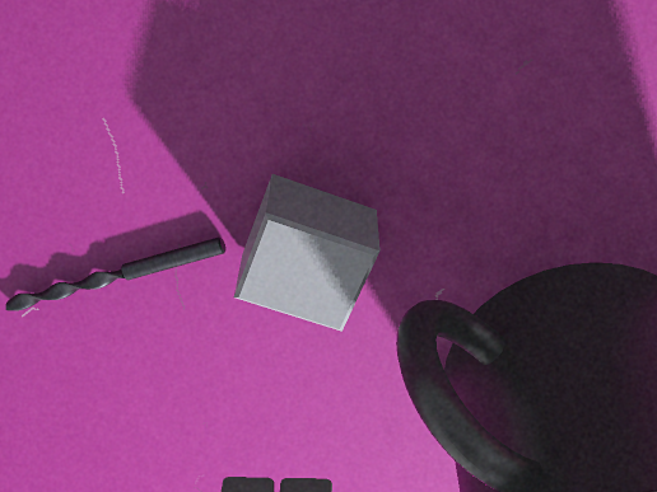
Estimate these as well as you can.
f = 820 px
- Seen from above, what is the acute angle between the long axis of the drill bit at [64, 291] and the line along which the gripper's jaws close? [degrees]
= 18
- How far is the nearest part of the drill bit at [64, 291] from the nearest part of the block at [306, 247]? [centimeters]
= 0.5
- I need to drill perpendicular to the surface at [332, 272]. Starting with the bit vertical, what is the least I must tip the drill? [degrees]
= 0
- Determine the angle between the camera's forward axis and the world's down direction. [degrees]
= 29
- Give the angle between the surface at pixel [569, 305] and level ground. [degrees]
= 90
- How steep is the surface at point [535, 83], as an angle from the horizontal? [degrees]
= 0
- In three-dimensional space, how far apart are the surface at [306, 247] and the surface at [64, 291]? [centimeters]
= 8.2
